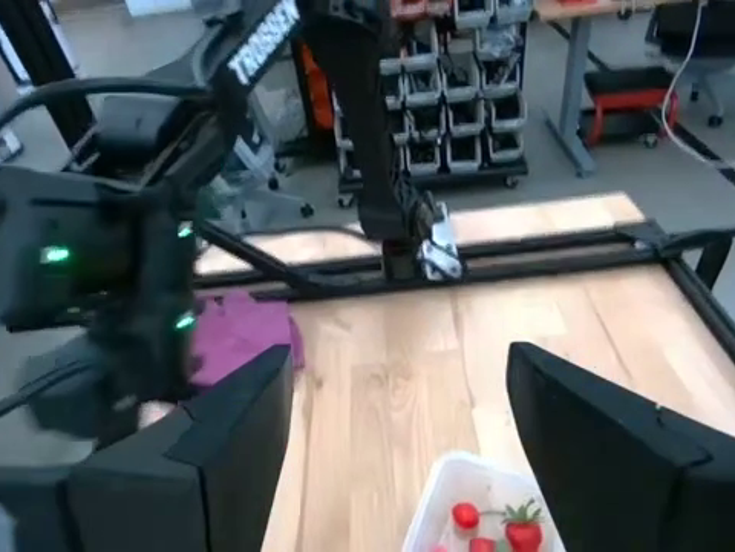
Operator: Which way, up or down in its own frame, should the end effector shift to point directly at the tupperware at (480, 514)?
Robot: down
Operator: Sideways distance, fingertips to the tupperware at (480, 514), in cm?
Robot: right by 11.3 cm
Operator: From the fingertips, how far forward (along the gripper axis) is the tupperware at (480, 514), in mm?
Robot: ~271 mm
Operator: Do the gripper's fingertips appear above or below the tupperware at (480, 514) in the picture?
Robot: above
